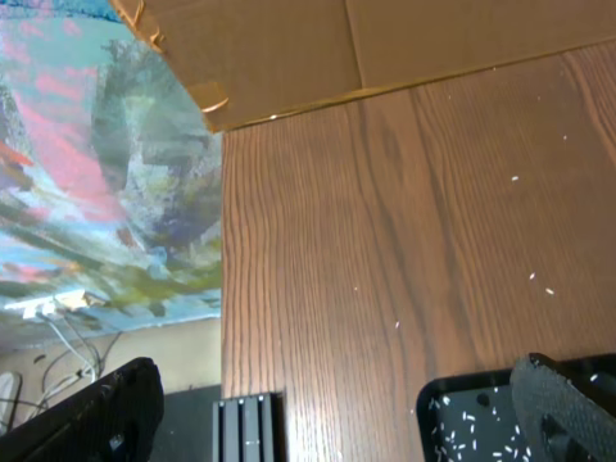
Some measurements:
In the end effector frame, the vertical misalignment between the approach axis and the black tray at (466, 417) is 24.0 centimetres down.
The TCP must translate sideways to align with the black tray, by 11.9 centimetres right.
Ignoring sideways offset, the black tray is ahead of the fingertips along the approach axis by 18.9 centimetres.
